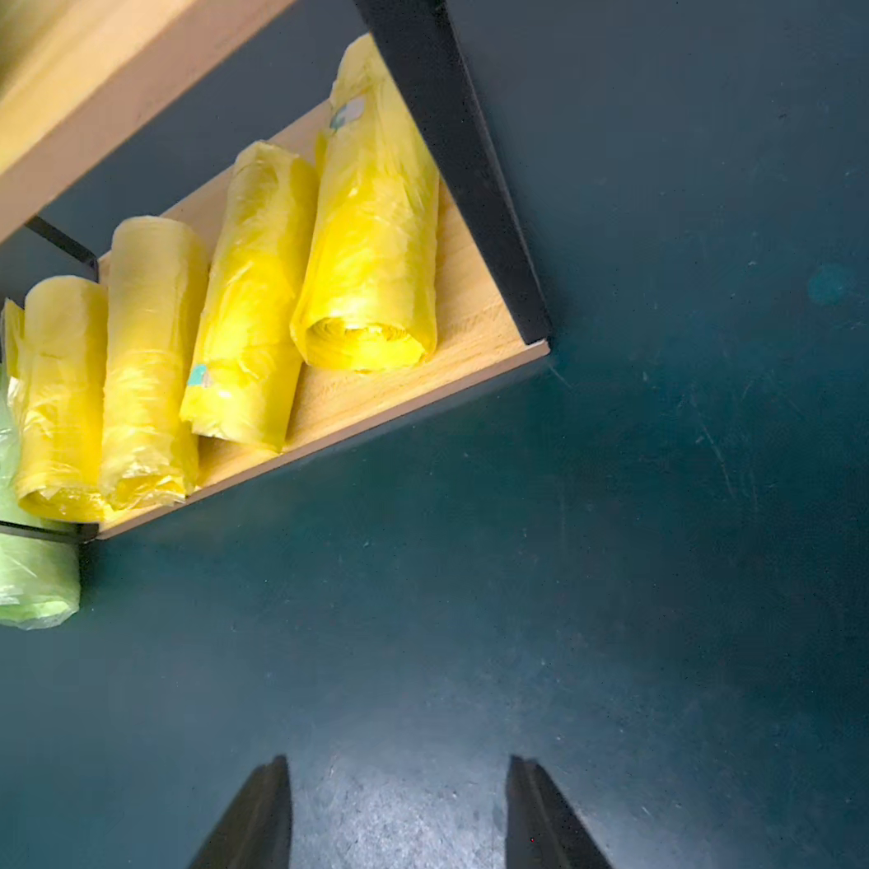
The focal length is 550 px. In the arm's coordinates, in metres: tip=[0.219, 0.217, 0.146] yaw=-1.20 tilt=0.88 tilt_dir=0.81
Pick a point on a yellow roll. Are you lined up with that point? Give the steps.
Yellow roll: at (240, 393)
Spot straight below the gripper: (546, 735)
Gap right in the image ≈ -0.119 m
Gap up in the image ≈ 0.136 m
Image right, in the arm's axes = (cos(yaw), sin(yaw)) = (cos(-1.20), sin(-1.20)) = (0.362, -0.932)
Image up, in the arm's axes = (-sin(yaw), cos(yaw)) = (0.932, 0.362)
Move = gap right * image right + gap up * image up = -0.119 * (0.362, -0.932) + 0.136 * (0.932, 0.362) = (0.084, 0.160) m
Target = tip + move = (0.219, 0.217) + (0.084, 0.160) = (0.303, 0.377) m
Length of the move = sqrt(0.084^2 + 0.160^2) = 0.181 m
Lined up (within 0.02 m)? 0.181 >= 0.02, so no
